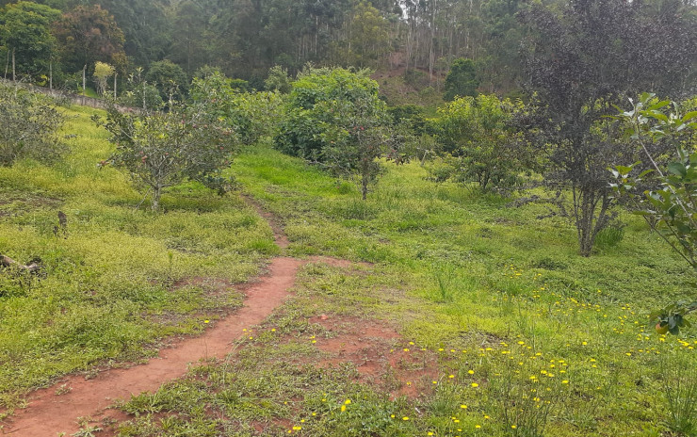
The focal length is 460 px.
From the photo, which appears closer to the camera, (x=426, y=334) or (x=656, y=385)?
(x=656, y=385)

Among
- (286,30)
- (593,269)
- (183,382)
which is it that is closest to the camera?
(183,382)

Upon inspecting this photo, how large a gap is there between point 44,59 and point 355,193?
110 ft

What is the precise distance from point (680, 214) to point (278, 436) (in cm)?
274

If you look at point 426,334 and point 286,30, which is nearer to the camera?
point 426,334

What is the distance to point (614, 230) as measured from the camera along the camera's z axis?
31.3ft

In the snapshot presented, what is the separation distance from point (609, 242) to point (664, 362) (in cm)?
562

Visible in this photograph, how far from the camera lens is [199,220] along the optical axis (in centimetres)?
896

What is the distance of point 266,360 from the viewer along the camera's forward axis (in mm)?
4156

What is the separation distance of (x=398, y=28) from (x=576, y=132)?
52.8 meters

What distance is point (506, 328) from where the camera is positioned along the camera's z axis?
16.7 feet

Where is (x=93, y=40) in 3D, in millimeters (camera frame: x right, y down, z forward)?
(-21870, -15321, 39406)

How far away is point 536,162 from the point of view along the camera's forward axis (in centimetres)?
1020

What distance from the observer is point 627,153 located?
26.8ft

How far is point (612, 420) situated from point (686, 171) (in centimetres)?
208

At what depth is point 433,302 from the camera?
5930mm

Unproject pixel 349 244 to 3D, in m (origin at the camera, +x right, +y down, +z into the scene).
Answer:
(0.03, 0.48, 8.57)

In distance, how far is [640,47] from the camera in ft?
27.0

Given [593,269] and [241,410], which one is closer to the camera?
[241,410]

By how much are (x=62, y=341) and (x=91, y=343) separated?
25 cm

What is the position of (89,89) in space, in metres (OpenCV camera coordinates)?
(-24.08, -12.06, 42.75)

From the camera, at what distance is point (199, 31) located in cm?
5334

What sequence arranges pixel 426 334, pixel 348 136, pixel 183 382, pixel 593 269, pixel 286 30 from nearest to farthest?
1. pixel 183 382
2. pixel 426 334
3. pixel 593 269
4. pixel 348 136
5. pixel 286 30
